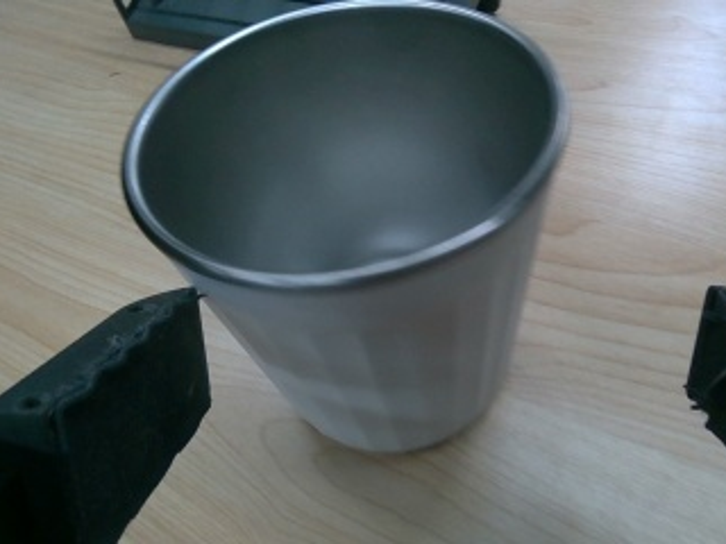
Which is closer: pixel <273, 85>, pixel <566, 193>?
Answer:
pixel <273, 85>
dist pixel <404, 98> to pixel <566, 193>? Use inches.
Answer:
4.2
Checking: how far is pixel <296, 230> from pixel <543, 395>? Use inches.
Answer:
3.8
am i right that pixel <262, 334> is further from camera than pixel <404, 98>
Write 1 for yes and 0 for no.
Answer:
0
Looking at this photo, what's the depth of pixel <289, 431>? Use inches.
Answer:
6.5
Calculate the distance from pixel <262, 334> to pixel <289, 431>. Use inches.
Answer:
3.2
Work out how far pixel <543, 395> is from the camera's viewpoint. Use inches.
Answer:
6.2
